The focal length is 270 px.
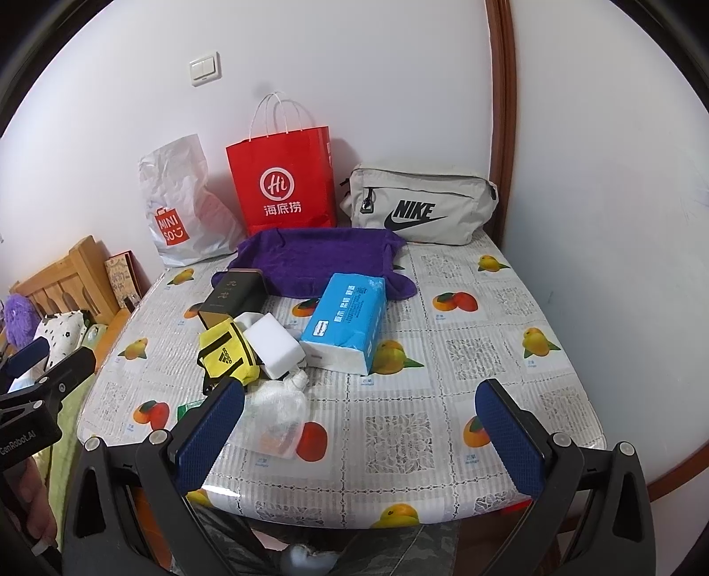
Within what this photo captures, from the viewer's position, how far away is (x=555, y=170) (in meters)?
0.46

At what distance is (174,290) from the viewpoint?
1.789ft

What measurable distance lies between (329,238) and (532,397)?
53.7 centimetres

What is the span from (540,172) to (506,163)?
0.14 meters

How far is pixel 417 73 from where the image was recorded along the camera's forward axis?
51.6 centimetres

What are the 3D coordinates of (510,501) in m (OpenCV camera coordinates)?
(0.173, 0.230, 0.215)

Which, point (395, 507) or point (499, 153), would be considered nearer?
point (395, 507)

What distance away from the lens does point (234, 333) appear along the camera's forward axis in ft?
1.17

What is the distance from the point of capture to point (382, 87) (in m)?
0.54

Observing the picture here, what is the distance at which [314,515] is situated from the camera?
224mm

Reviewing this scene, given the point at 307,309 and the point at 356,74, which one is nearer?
the point at 307,309

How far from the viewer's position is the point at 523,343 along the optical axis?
0.38 metres

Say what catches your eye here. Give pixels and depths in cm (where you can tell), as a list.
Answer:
- purple towel (319, 259): 58.8 cm
- white sponge block (275, 346): 32.7 cm
- blue tissue pack (348, 321): 36.1 cm
- clear bag (277, 419)
- dark tea box (233, 297): 41.1 cm
- yellow pouch (228, 355): 34.7 cm

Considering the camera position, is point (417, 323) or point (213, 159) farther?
point (213, 159)

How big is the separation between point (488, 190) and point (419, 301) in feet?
1.25

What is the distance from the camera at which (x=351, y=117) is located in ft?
1.95

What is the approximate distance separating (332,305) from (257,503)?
0.28 metres

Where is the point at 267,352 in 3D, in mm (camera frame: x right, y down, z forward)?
(-115, 64, 323)
